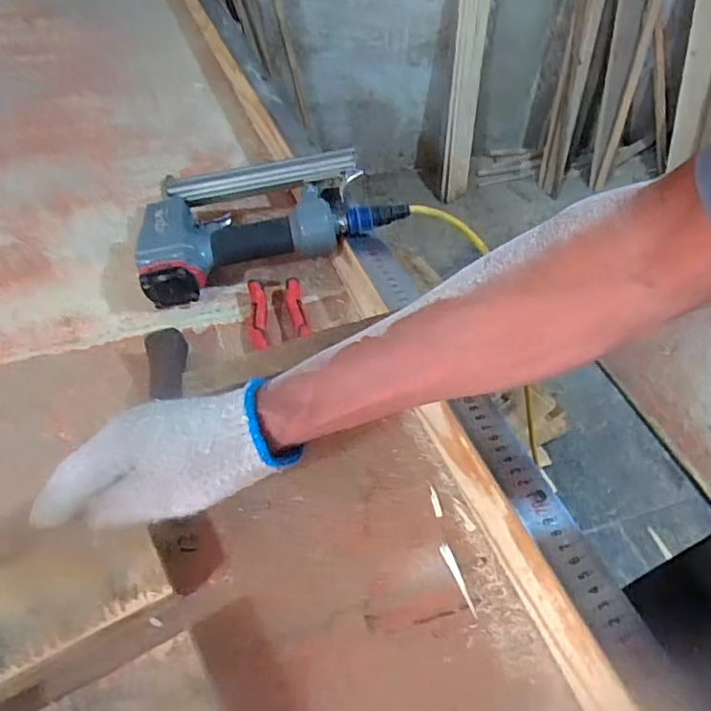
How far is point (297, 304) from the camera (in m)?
0.549
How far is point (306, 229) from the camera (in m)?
0.553
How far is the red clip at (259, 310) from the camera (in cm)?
54.2
